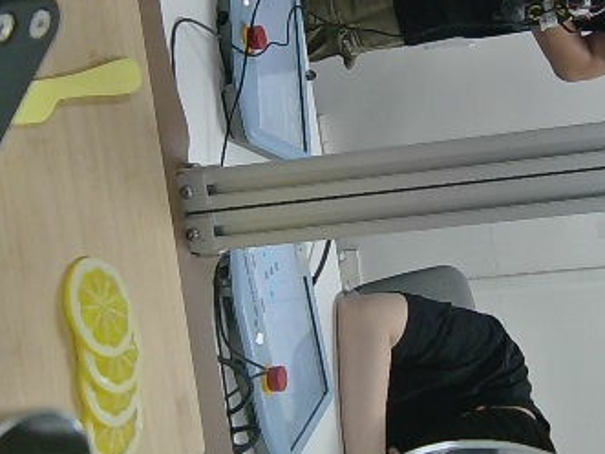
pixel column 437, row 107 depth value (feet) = 8.2
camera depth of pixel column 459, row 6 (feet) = 5.0
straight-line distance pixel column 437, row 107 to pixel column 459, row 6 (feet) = 3.2
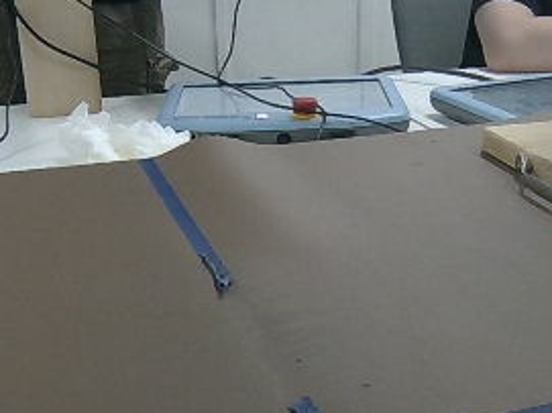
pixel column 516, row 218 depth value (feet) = 1.8
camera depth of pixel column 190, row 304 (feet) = 1.5
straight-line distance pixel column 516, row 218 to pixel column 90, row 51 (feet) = 2.7
